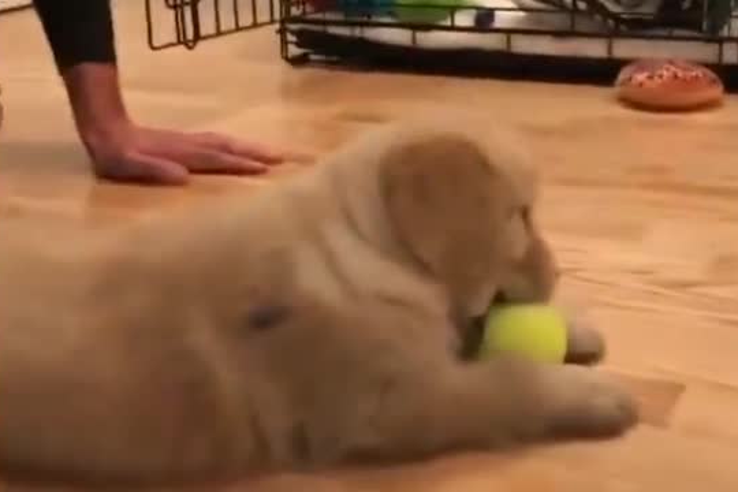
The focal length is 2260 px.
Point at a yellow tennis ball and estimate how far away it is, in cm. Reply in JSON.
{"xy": [525, 332], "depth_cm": 177.9}
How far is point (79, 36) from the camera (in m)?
2.599
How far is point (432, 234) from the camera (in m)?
1.680
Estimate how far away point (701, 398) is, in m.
1.841
